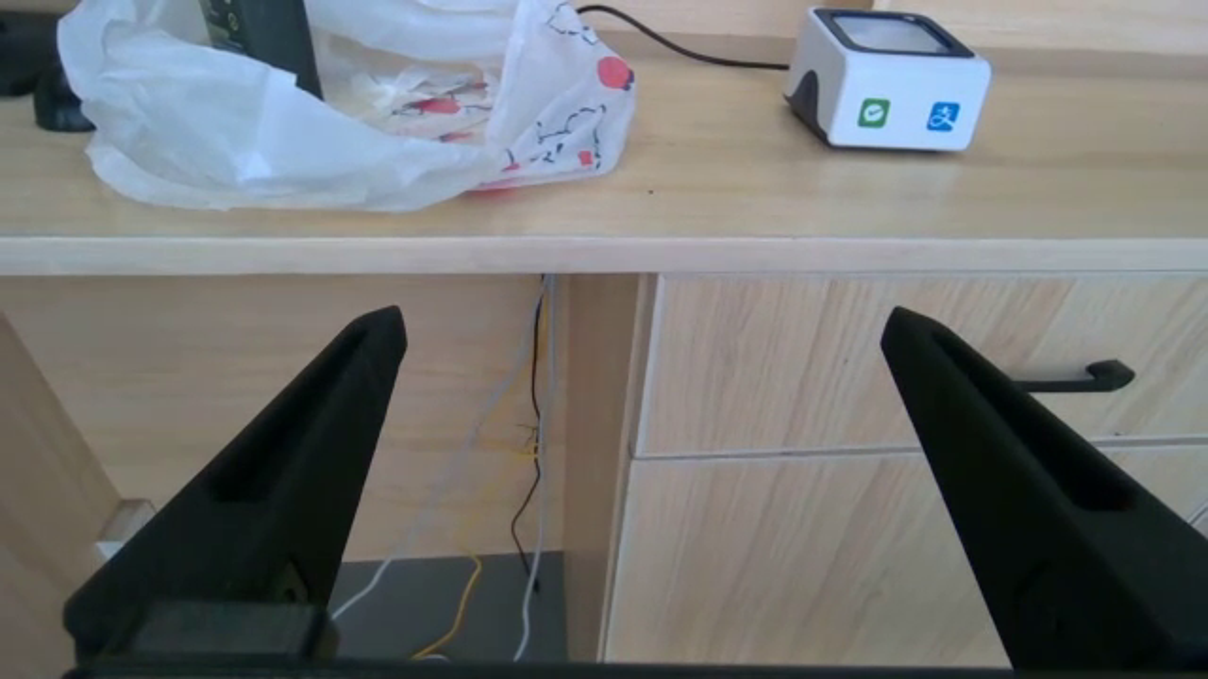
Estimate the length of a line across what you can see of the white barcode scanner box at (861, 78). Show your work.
Actual size ≈ 12.4 cm
Endpoints: (790, 75), (988, 85)
Apparent size = √((988 − 790)² + (85 − 75)²) = 198 px
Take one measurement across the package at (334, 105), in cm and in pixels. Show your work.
Actual size ≈ 27.6 cm
Endpoints: (83, 105), (633, 105)
Apparent size = 633 − 83 = 550 px
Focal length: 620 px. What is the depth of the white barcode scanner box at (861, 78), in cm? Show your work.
Distance from the camera = focal length × actual size ÷ apparent size = 620 × 12.4 ÷ 198 = 38.8 cm
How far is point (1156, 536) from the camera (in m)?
0.075
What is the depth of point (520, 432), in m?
0.972
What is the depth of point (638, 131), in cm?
39.0
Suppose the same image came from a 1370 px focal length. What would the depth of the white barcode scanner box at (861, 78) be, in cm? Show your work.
Distance from the camera = focal length × actual size ÷ apparent size = 1370 × 12.4 ÷ 198 = 85.8 cm
